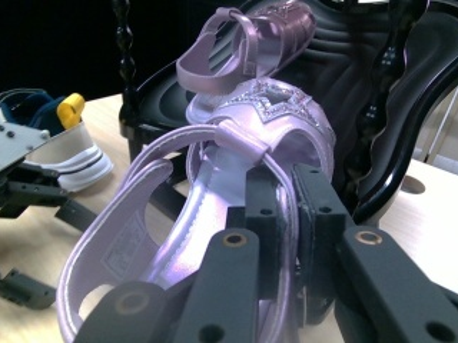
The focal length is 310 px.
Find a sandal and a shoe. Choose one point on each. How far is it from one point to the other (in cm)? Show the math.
Sandal: pixel (274, 37), depth ≈ 30.0 cm
Shoe: pixel (70, 155), depth ≈ 34.4 cm
Difference across the image ≈ 24.9 cm
Depth difference = 34.4 - 30.0 = 4.4 cm
Distance = sqrt(difference across the image^2 + depth difference^2) = sqrt(24.9^2 + 4.4^2) = 25.3 cm
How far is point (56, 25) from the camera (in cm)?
107.3
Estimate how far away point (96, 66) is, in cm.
123.2
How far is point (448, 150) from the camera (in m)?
1.60
